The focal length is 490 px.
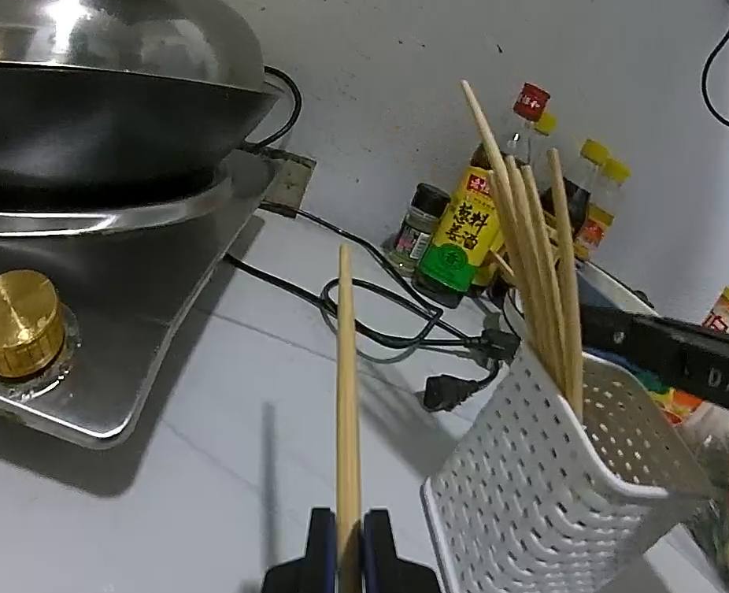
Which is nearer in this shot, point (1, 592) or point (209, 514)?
point (1, 592)

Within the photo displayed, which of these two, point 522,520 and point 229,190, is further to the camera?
point 229,190

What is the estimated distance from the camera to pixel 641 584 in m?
0.27

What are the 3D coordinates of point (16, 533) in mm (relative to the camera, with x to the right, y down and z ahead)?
(-153, 95, 152)

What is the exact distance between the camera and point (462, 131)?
1.882 feet

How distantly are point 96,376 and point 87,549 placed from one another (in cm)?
7.9

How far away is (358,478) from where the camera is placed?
0.13 m

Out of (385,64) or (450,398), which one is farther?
(385,64)

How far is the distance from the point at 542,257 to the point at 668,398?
0.30 m

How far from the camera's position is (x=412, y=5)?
1.642ft

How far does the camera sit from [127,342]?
17.9cm

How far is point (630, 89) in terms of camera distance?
1.767ft

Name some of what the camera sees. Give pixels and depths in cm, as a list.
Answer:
- steel lid [74,27]: 18.8 cm
- white perforated holder [554,492]: 17.7 cm
- black wok [66,130]: 19.0 cm
- single chopstick [347,413]: 14.8 cm
- induction cooker [35,303]: 14.9 cm

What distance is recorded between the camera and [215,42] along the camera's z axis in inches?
10.53

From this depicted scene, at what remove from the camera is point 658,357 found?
0.16 meters

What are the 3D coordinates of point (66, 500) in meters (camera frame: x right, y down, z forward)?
(-0.139, 0.088, 0.178)

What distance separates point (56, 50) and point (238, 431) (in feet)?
0.77

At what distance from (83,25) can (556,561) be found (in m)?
0.35
